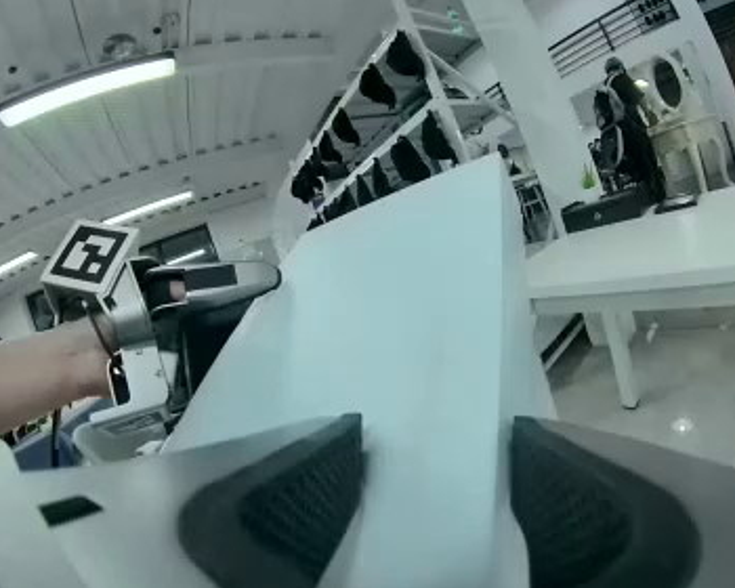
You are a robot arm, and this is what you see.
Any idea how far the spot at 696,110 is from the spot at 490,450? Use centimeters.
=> 375.4 cm.
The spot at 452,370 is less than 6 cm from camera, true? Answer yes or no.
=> No.
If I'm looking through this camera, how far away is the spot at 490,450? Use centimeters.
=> 9.0 cm.
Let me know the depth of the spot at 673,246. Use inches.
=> 15.0 in.
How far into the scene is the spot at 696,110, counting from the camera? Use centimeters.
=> 165.5 cm.
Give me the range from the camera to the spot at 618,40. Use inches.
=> 143.2 in.
